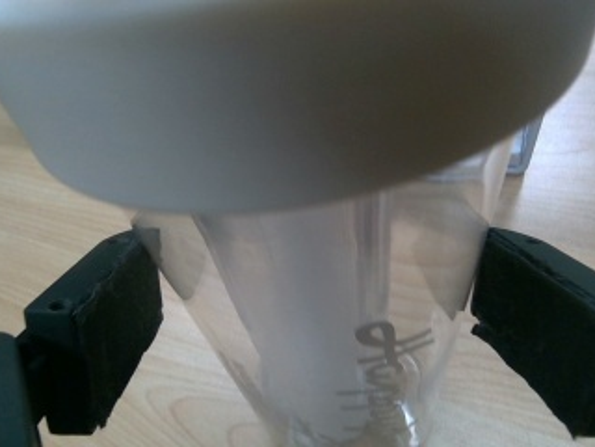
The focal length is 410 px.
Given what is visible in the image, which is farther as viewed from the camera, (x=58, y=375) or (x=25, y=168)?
(x=25, y=168)

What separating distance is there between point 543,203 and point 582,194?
0.022 metres

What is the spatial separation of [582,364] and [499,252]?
0.025 meters

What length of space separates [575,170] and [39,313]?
0.897 ft

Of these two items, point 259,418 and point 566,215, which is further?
point 566,215

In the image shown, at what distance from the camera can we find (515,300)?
8.2 cm

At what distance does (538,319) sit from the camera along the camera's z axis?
0.076m

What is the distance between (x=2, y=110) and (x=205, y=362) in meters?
0.433

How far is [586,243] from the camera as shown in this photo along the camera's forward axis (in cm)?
20.4

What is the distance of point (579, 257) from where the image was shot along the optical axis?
199 mm

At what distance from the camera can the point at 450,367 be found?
0.172m

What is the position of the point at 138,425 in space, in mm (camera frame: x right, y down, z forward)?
(-70, 89, 176)

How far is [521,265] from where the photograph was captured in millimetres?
80

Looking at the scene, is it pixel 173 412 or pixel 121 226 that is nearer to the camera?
pixel 173 412

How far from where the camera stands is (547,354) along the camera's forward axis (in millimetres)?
75

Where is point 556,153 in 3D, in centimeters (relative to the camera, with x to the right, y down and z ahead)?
(15.9, -4.3, 25.2)

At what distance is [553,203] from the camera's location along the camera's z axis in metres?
0.225
